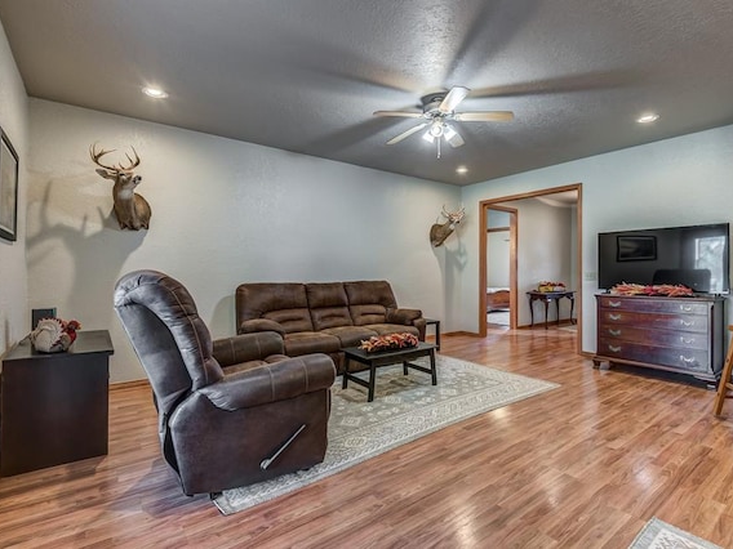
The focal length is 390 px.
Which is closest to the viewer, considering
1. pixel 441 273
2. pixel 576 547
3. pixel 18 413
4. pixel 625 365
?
pixel 576 547

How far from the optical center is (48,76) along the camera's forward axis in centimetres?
322

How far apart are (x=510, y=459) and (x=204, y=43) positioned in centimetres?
340

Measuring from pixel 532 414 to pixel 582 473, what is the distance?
2.99 feet

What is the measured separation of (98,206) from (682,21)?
495 cm

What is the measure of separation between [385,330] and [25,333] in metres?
3.32

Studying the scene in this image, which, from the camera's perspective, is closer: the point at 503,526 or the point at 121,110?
the point at 503,526

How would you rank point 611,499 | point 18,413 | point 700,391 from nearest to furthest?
point 611,499 → point 18,413 → point 700,391

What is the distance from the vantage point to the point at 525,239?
307 inches

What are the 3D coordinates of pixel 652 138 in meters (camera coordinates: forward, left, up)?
(4.37, -3.34, 1.59)

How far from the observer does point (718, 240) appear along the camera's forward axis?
3818 millimetres

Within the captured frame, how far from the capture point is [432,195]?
264 inches

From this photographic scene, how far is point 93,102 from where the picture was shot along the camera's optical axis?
370 cm

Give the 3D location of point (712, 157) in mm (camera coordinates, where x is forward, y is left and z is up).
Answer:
(4031, -3758, 1267)

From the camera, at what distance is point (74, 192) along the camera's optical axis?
12.6 feet

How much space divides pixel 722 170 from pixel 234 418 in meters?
5.22

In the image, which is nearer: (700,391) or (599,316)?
(700,391)

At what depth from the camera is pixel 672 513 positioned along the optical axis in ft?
6.05

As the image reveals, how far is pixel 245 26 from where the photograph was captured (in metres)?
2.47

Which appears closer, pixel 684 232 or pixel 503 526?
pixel 503 526

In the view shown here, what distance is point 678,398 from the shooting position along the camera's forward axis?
346 centimetres

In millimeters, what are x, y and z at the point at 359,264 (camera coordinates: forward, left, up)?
(5815, 98, 146)

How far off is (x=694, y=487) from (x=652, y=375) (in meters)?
2.59
